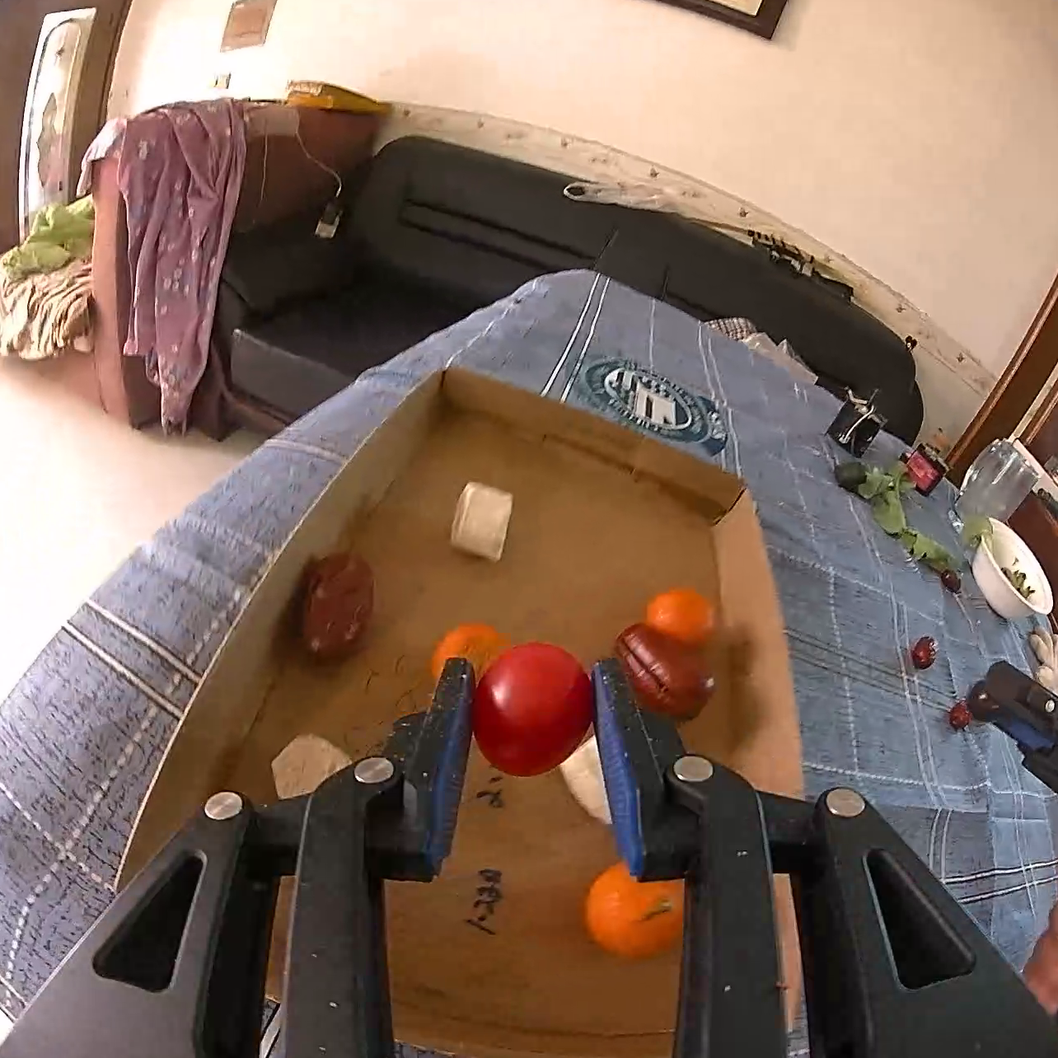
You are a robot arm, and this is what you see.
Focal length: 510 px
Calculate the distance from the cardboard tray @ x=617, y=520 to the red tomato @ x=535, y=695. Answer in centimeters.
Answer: approximately 19.1 centimeters
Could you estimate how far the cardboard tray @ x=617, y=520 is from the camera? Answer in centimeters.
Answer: approximately 28.9 centimeters
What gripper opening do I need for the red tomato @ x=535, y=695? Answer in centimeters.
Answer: approximately 2.7 centimeters
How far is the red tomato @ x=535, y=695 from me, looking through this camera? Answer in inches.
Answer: approximately 4.3 inches
